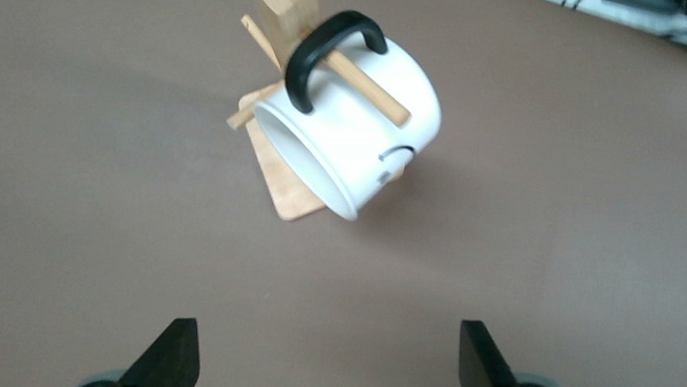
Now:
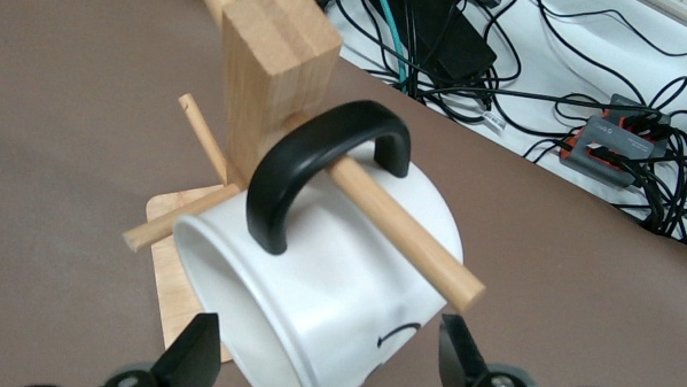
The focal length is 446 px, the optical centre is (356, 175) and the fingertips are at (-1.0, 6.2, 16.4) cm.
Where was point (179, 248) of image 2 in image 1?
[261, 126]
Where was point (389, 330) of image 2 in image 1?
[386, 150]
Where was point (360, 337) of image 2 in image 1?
[368, 156]
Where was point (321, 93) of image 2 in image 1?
[316, 13]
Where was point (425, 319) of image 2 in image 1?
[416, 144]
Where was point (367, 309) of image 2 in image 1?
[369, 140]
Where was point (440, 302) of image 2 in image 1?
[422, 134]
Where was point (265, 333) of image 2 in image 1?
[315, 163]
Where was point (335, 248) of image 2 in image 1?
[343, 106]
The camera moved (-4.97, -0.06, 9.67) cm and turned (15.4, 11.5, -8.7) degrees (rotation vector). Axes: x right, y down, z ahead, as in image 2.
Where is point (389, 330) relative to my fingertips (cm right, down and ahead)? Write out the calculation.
In image 1: (386, 150)
Lens distortion: small
Corrected for the turn = (386, 150) rotated by (-15.4, -11.5, 8.7) degrees = (290, 270)
Disparity in x = 290 - 389 = -99 px
Pixels from centre = 290 - 356 = -66 px
Depth = (focal length * move right - pixels from centre * move ahead) / disparity = (446 * (-4.97) - (-66) * 9.67) / (-99) = (-2216.62 - (-638.22)) / (-99) = -1578.4 / (-99) = 15.9 cm
Right of the camera = (x - centre x) * depth / focal length = (389 - 356) * 15.9 / 446 = 1.2 cm
Down from the camera = (y - centre y) * depth / focal length = (330 - 175) * 15.9 / 446 = 5.5 cm
Offset = (right, down, depth) - fingertips = (1.2, 5.5, 15.9) - (-1.0, 6.2, 16.4) = (2.2, -0.7, -0.5) cm
If I closed now, would that point be between the fingertips? maybe
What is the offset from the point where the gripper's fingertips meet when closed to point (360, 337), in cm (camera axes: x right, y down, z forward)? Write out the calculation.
In image 1: (368, 156)
Lens distortion: small
Corrected for the turn = (368, 156) rotated by (-15.4, -11.5, 8.7) degrees = (270, 273)
Disparity in x = 270 - 360 = -90 px
Pixels from centre = 270 - 356 = -86 px
Depth = (focal length * move right - pixels from centre * move ahead) / disparity = (446 * (-4.97) - (-86) * 9.67) / (-90) = (-2216.62 - (-831.62)) / (-90) = -1385 / (-90) = 15.4 cm
Right of the camera = (x - centre x) * depth / focal length = (360 - 356) * 15.4 / 446 = 0.1 cm
Down from the camera = (y - centre y) * depth / focal length = (337 - 175) * 15.4 / 446 = 5.6 cm
Offset = (right, down, depth) - fingertips = (0.1, 5.6, 15.4) - (-1.0, 6.2, 16.4) = (1.1, -0.6, -1.0) cm
If I closed now, would that point be between the fingertips? yes
